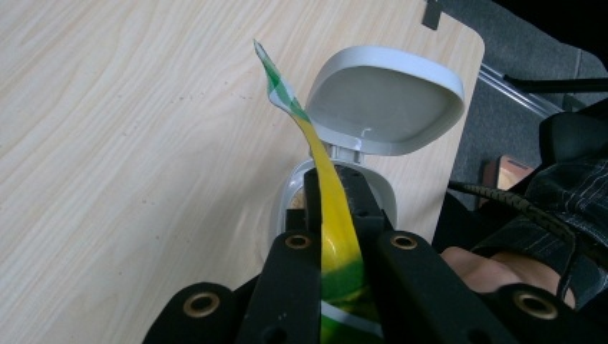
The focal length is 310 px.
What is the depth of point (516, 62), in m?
1.350
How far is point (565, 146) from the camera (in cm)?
35.6
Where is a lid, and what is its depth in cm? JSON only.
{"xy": [385, 103], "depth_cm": 16.3}
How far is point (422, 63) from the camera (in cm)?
13.4
